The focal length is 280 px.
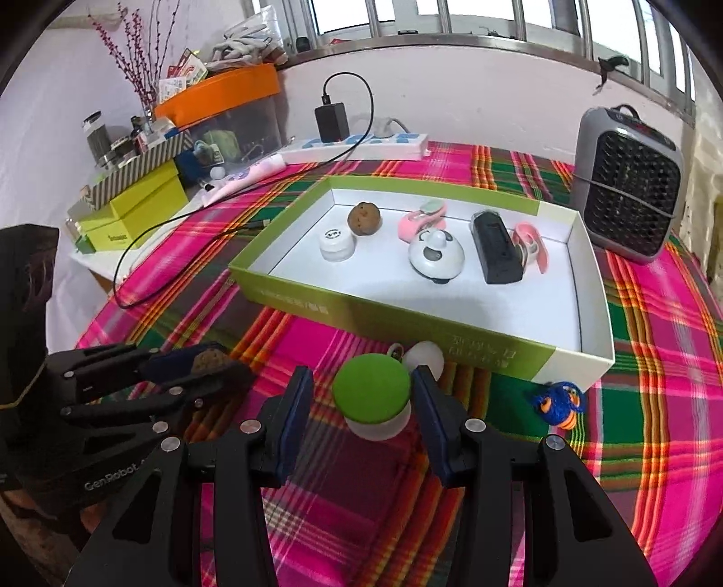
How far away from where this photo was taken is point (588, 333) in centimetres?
12.5

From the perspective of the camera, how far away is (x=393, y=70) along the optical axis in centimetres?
39.1

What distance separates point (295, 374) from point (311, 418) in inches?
1.65

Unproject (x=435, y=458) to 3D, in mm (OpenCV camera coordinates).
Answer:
(23, 48, 74)

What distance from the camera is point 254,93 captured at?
397mm

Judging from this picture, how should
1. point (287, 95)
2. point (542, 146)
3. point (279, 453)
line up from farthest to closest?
1. point (287, 95)
2. point (542, 146)
3. point (279, 453)

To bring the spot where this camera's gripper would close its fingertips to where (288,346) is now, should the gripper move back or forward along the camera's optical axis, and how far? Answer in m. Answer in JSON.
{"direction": "forward", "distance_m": 0.040}

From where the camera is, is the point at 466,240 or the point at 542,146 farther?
the point at 542,146

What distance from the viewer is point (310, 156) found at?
41.0 cm

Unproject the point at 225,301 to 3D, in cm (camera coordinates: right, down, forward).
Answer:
(-10.9, -0.1, 20.8)

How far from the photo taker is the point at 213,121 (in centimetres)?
39.2

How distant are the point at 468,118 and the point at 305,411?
1.798ft

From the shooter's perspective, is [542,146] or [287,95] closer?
[542,146]

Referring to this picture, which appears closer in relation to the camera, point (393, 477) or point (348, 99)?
point (393, 477)

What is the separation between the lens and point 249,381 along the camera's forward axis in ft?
0.472

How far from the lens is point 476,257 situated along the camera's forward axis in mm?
197

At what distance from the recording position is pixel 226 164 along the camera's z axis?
1.536 ft

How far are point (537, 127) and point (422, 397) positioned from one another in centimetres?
54.0

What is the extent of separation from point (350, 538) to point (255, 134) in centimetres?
63.8

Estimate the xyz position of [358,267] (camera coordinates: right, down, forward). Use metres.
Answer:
(-0.001, -0.026, 0.208)

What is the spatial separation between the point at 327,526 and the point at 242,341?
12.8 centimetres

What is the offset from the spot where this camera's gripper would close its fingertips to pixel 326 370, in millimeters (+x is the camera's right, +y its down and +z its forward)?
(-20, 2, 25)

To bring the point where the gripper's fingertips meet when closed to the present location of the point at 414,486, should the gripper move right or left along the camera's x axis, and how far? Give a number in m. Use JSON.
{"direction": "right", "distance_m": 0.023}

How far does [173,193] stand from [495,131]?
602mm

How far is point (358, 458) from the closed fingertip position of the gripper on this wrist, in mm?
39

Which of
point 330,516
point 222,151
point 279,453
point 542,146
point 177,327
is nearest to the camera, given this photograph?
point 279,453

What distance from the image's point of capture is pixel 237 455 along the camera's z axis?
0.202ft
